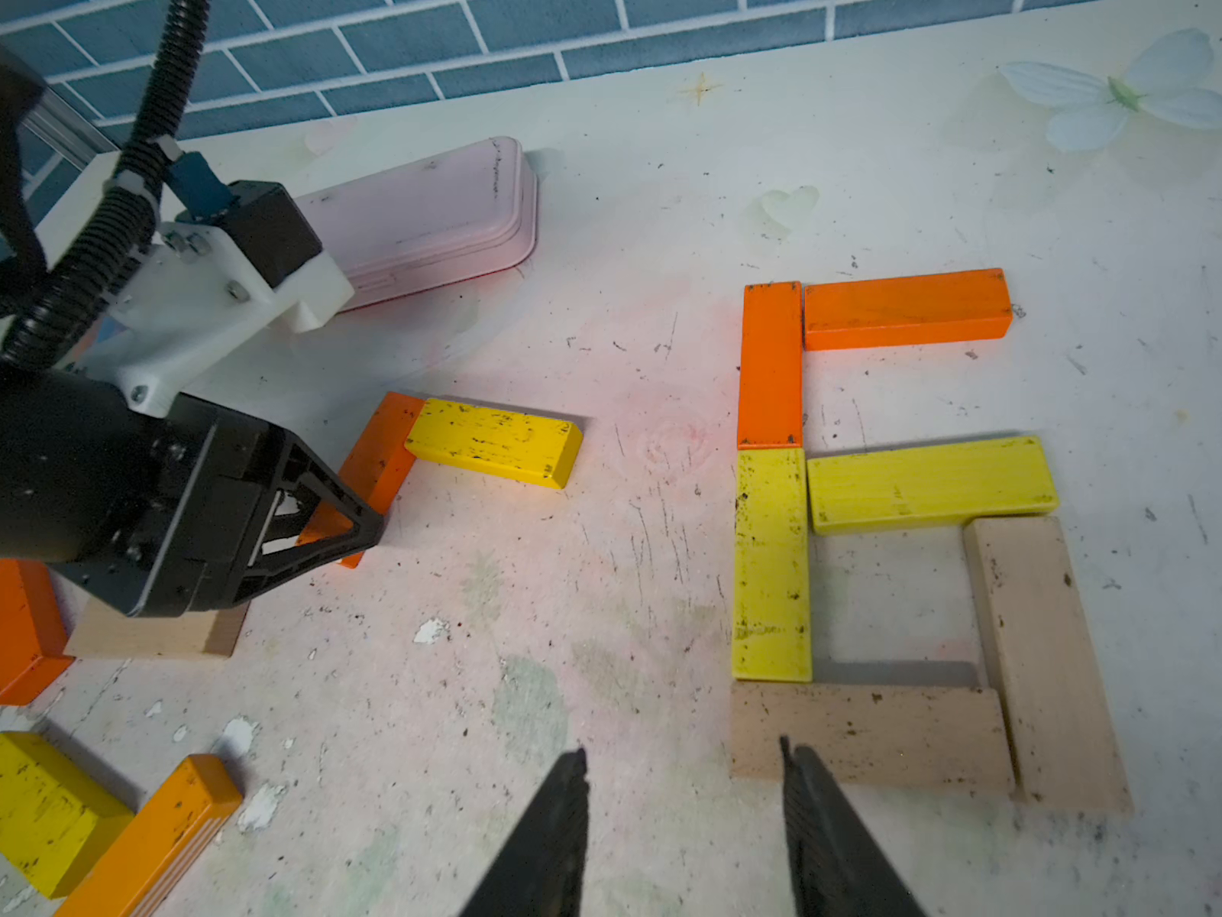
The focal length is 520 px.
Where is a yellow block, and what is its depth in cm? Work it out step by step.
Location: (932, 485)
Endpoints: (928, 446), (937, 525)
Apparent span = sqrt((937 - 928)^2 + (525 - 446)^2) = 80 px
Physical span ≈ 3.1 cm
Depth = focal length * physical span / apparent span = 520 * 3.1 / 80 = 20.1 cm
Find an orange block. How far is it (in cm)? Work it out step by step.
Location: (942, 307)
Endpoints: (904, 277), (910, 344)
Apparent span = sqrt((910 - 904)^2 + (344 - 277)^2) = 67 px
Physical span ≈ 3.1 cm
Depth = focal length * physical span / apparent span = 520 * 3.1 / 67 = 24.1 cm
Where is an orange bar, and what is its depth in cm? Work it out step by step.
Location: (768, 418)
Endpoints: (741, 365), (801, 365)
Apparent span = 801 - 741 = 60 px
Physical span ≈ 2.8 cm
Depth = focal length * physical span / apparent span = 520 * 2.8 / 60 = 24.3 cm
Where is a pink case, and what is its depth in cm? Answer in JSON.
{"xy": [428, 224], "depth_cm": 31.6}
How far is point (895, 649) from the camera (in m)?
0.197
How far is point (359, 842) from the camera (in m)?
0.208
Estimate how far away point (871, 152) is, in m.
0.309
